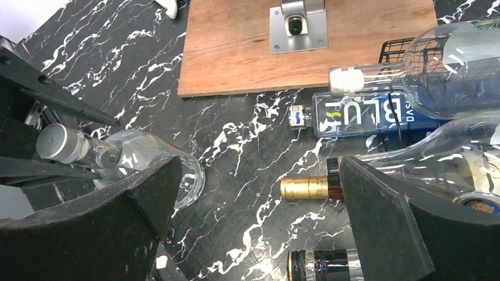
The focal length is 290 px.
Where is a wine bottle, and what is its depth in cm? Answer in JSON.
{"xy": [469, 71], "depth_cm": 24.5}
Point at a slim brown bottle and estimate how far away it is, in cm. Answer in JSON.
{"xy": [320, 187], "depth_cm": 37.2}
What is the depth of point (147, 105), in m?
0.545
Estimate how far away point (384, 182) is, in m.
0.102
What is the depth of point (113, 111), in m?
0.559
